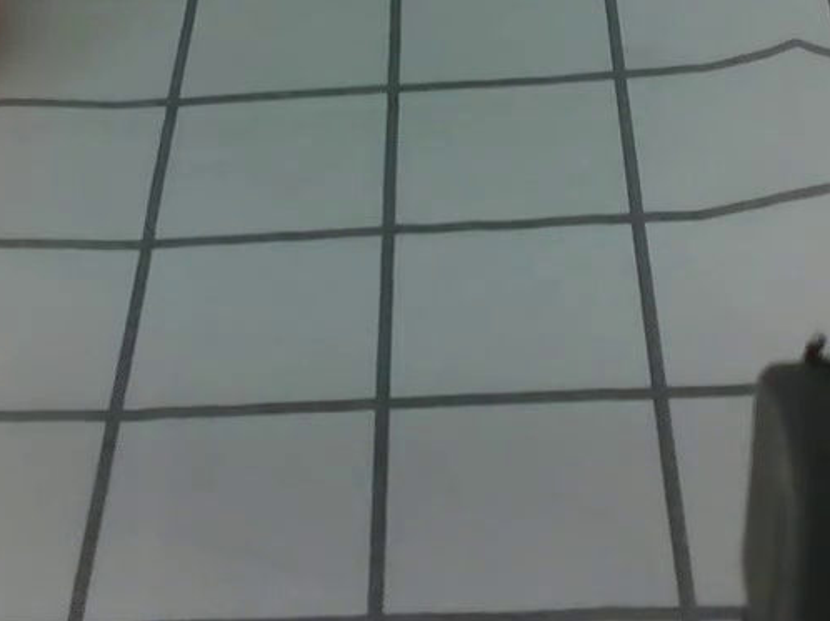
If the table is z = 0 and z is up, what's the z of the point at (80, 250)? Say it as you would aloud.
Zero centimetres.

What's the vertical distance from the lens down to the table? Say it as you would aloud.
Twenty-two centimetres.

